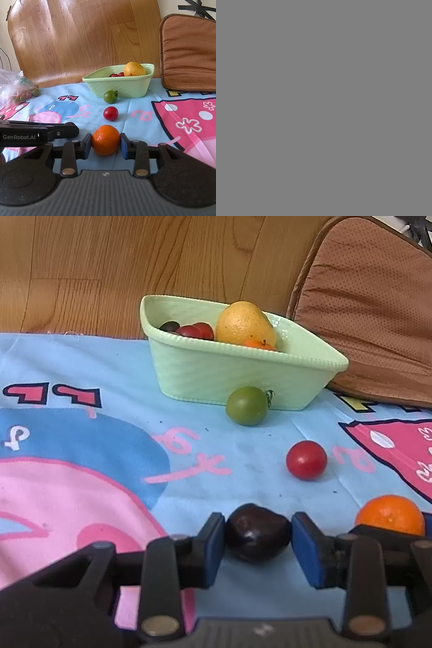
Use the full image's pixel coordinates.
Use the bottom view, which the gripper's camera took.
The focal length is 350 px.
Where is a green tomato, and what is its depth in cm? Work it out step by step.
Pixel: (246, 405)
Edges: (227, 400), (268, 411)
Apparent size = √((268 − 227)² + (411 − 400)²) = 42 px
True size ≈ 3.1 cm
Distance from the camera = focal length × true size / apparent size = 350 × 3.1 / 42 = 25.8 cm
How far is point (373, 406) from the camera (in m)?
0.364
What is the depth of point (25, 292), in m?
0.301
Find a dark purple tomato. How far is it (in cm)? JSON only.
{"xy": [257, 537], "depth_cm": 13.9}
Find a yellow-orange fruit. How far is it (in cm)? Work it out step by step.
Pixel: (245, 324)
Edges: (216, 322), (271, 324)
Apparent size = √((271 − 216)² + (324 − 322)²) = 55 px
True size ≈ 5.5 cm
Distance from the camera = focal length × true size / apparent size = 350 × 5.5 / 55 = 35.0 cm
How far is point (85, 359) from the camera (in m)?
0.270
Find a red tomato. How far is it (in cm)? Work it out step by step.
Pixel: (305, 460)
Edges: (292, 446), (321, 475)
Apparent size = √((321 − 292)² + (475 − 446)²) = 41 px
True size ≈ 2.6 cm
Distance from the camera = focal length × true size / apparent size = 350 × 2.6 / 41 = 22.2 cm
